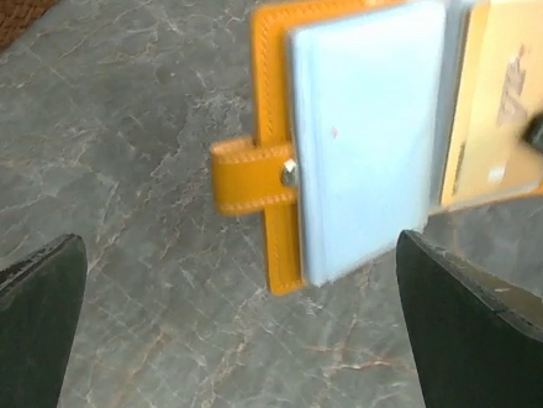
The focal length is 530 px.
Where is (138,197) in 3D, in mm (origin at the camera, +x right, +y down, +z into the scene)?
(-72, -4, 287)

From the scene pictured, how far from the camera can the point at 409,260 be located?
0.139 metres

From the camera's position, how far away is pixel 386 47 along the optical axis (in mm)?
173

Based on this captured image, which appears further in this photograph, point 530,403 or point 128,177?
point 128,177

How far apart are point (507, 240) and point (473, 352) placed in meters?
0.407

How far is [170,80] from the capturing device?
332mm

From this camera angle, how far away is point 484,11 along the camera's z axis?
18.8 cm

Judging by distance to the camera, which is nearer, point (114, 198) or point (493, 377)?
point (493, 377)

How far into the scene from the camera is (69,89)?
289mm

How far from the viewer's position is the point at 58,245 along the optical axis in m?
0.129

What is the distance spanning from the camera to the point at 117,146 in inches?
11.51

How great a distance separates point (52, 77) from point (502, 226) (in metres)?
0.386

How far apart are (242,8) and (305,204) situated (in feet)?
0.882

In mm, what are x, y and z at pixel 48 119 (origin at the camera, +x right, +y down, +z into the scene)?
(-118, -45, 275)

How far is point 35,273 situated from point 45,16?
0.239 metres

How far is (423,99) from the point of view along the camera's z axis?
0.635ft

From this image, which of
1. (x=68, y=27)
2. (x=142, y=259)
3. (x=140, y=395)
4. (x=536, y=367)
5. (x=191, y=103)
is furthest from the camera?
(x=191, y=103)

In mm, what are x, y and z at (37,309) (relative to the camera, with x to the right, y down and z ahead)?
(-49, 22, 111)

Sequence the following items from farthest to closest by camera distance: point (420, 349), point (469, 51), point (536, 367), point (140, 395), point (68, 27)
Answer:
point (68, 27) > point (140, 395) > point (469, 51) > point (420, 349) > point (536, 367)

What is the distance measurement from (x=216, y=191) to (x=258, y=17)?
0.054 meters

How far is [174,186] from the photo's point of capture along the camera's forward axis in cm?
30.3

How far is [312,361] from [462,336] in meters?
0.212
